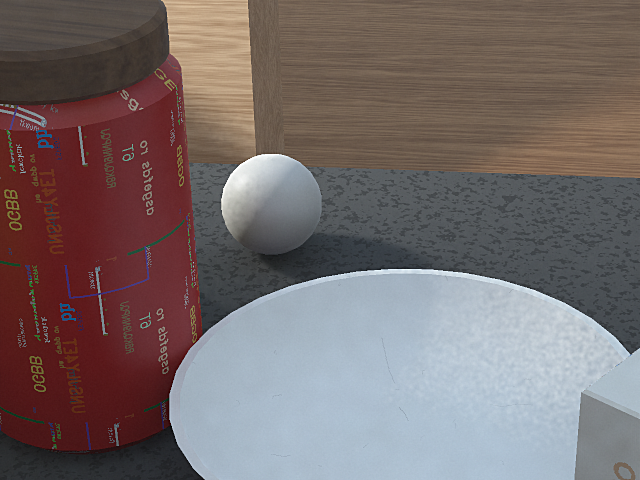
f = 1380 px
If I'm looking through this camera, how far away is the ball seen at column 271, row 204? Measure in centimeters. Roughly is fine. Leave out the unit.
50
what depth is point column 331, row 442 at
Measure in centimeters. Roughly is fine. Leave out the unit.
41
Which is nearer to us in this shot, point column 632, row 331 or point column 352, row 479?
point column 352, row 479
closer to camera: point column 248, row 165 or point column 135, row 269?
point column 135, row 269
